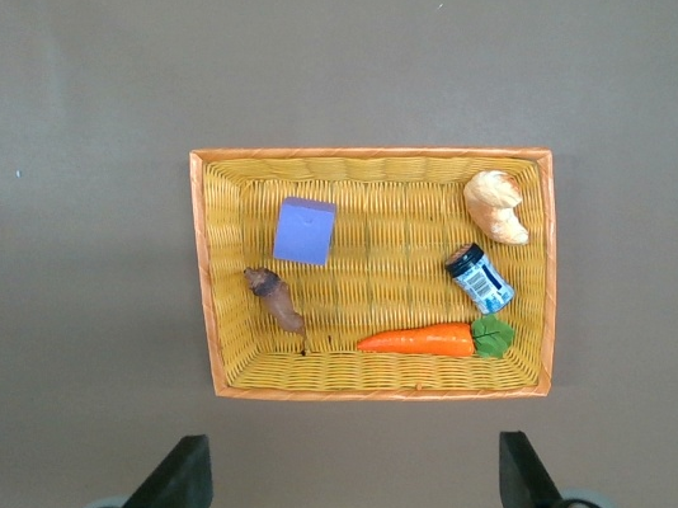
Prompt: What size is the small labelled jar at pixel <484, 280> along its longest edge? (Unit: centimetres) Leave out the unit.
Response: 8.2

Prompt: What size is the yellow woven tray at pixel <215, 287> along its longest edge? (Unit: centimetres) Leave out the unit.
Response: 39.5

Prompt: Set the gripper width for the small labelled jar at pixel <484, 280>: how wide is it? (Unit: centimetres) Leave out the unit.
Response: 4.2

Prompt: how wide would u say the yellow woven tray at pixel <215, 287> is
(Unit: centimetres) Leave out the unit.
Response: 28.2

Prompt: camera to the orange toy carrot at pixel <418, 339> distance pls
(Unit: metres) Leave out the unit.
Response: 0.599

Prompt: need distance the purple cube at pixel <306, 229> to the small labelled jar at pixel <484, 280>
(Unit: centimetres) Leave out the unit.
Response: 20.9

